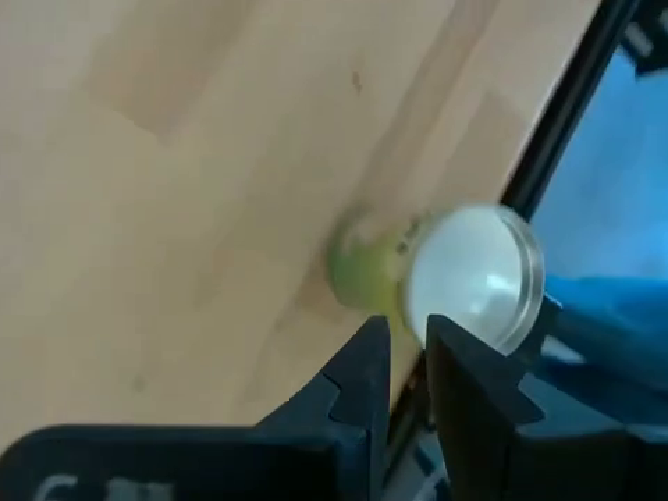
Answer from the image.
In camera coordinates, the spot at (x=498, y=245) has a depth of 18.7 centimeters.
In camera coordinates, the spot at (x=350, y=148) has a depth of 26.2 centimeters.
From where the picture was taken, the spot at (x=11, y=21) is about 20.4 centimeters away.
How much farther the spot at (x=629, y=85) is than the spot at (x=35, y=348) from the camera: 128.4 centimeters.
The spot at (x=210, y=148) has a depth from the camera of 23.7 centimeters.
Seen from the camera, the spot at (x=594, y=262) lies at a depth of 153.4 centimeters.
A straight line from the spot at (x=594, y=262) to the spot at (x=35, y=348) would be 169.1 centimeters long.
